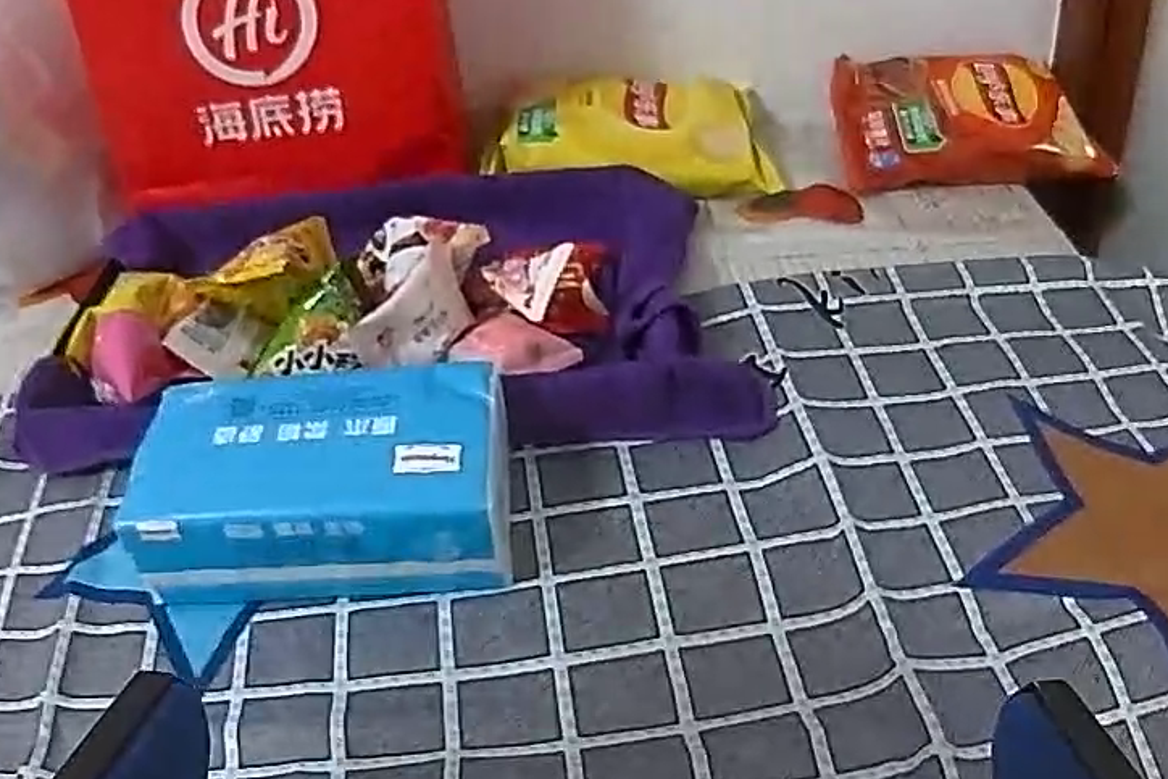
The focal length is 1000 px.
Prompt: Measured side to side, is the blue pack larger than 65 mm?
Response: Yes

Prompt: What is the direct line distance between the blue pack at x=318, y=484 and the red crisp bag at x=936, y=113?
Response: 484 mm

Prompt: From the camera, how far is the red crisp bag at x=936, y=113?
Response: 632 mm

